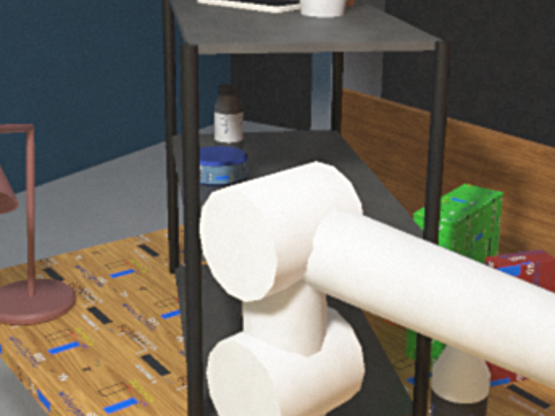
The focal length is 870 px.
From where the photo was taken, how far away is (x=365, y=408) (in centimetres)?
112.4

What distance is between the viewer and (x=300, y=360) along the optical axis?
0.818 m

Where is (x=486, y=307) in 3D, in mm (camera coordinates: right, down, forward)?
(182, 86, 759)

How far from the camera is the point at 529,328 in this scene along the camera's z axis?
0.754 m

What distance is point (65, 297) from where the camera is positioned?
54.96 inches

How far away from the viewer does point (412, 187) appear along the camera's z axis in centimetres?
174.1

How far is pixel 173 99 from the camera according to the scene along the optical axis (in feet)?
4.640

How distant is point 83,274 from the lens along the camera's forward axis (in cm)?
151.7

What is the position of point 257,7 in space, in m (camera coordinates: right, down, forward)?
(-0.027, -0.270, 1.151)

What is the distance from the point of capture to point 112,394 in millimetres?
1174
